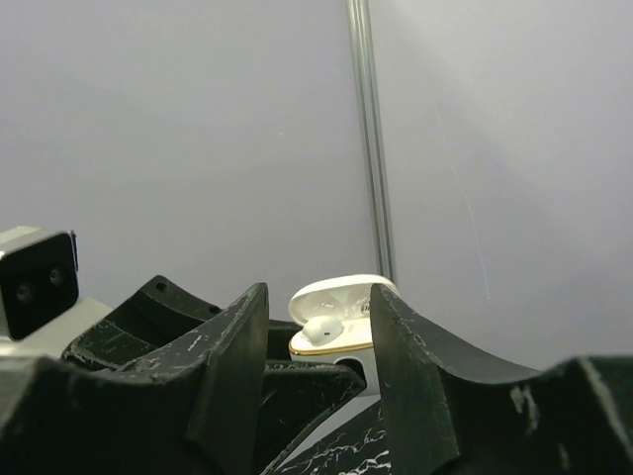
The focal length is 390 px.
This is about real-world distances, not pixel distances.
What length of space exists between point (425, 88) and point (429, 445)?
0.738 metres

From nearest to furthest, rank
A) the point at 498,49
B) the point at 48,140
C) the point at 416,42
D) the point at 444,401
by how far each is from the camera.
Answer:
the point at 444,401
the point at 48,140
the point at 498,49
the point at 416,42

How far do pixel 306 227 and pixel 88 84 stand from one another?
0.409 metres

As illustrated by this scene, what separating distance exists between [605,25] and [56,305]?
2.162ft

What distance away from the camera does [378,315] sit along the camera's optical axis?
0.405ft

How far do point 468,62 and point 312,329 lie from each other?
2.057 feet

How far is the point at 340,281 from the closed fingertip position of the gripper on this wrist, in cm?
3.3

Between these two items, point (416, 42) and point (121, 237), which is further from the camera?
point (416, 42)

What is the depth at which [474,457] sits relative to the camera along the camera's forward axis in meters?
0.055

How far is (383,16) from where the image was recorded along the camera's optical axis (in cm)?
74.2

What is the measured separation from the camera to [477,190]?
678mm

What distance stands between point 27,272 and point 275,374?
0.117 meters

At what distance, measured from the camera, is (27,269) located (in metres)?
0.167

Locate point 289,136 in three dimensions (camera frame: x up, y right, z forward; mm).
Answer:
(194, -57, 711)

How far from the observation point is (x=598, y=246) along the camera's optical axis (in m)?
0.555

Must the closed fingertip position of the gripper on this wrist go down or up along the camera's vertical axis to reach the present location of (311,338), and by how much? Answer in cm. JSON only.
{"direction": "down", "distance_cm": 2.4}

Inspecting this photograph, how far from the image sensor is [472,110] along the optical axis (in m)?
0.652

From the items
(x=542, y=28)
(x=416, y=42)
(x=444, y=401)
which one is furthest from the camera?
(x=416, y=42)

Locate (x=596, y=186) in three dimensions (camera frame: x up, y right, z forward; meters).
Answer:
(0.078, 0.390, 0.540)

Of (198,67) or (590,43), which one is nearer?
(590,43)

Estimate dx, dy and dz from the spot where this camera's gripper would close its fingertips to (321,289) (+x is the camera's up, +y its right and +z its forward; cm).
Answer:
(-0.3, 0.2, 3.0)

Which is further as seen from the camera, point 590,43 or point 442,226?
point 442,226

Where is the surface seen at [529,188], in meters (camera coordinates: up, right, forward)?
(0.084, 0.332, 0.610)

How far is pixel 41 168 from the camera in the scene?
49.7 centimetres

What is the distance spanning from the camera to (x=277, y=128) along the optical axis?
0.694 metres

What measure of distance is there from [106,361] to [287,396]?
0.247ft

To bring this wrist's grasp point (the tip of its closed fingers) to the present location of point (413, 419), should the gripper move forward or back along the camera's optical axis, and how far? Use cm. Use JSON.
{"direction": "back", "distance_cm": 7.2}
